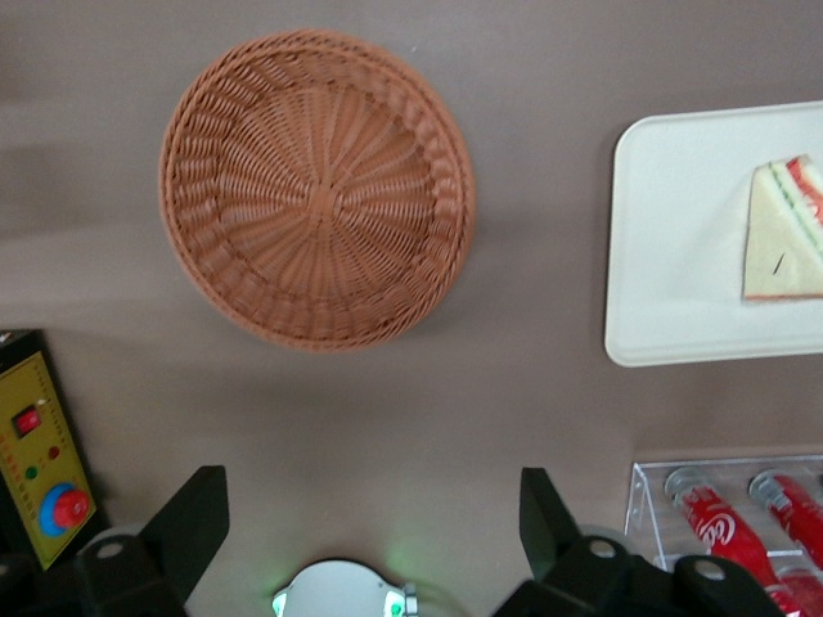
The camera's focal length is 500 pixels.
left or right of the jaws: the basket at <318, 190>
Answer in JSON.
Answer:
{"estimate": "left"}
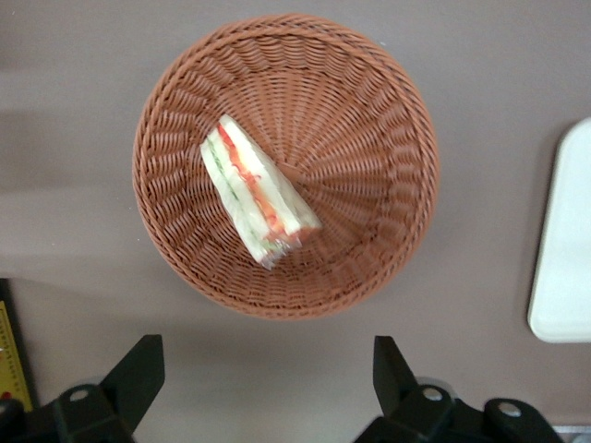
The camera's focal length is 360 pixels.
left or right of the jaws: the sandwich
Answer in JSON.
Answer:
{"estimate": "left"}
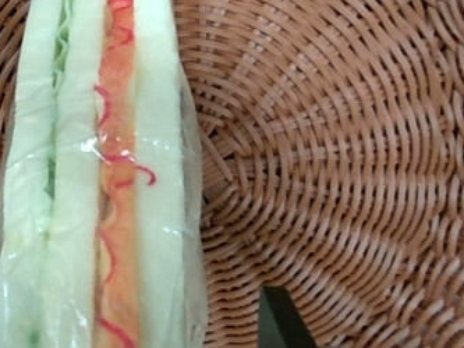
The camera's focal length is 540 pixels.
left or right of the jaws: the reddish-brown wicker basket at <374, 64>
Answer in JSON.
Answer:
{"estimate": "right"}
